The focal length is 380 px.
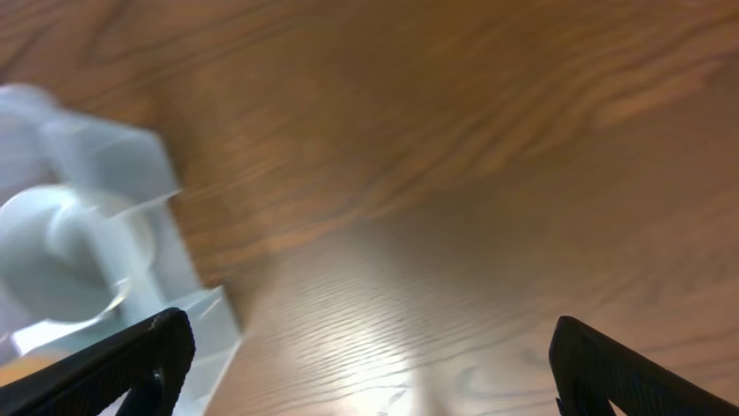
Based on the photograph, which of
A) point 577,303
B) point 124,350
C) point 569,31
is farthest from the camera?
point 577,303

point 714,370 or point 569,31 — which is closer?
point 569,31

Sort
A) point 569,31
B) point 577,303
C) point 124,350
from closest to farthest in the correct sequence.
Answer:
point 124,350 < point 569,31 < point 577,303

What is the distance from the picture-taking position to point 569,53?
32.9 centimetres

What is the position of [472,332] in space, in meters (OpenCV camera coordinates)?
(0.106, 0.125, 0.373)

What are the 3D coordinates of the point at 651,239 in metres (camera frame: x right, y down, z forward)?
(0.268, 0.031, 0.348)

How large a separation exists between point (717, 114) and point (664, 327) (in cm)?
20.2

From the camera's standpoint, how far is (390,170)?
1.161 feet

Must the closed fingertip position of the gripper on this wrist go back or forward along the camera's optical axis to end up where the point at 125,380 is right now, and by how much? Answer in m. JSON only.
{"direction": "back", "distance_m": 0.021}

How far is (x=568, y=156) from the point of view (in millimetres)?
342

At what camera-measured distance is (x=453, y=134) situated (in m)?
0.345

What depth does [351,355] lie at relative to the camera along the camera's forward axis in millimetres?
384

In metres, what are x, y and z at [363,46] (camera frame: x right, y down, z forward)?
(-0.003, -0.145, 0.339)

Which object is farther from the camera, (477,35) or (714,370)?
(714,370)

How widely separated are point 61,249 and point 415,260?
343 millimetres

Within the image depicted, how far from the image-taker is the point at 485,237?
358mm

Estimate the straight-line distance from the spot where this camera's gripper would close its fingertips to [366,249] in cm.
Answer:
27.2

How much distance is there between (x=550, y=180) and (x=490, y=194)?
0.184 ft

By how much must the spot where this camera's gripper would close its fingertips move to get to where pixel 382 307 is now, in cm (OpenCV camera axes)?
(1.7, 6.6, 28.0)

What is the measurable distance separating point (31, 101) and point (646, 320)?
52.7cm

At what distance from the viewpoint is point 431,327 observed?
1.229 feet

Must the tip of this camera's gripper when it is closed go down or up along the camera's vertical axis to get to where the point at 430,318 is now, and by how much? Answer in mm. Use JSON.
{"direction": "down", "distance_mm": 77}

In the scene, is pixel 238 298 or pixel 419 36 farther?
pixel 238 298

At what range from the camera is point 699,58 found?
12.71 inches

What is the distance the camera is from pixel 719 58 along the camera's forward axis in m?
0.322

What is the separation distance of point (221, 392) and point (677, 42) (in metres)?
0.553

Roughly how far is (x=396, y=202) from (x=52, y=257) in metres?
0.332
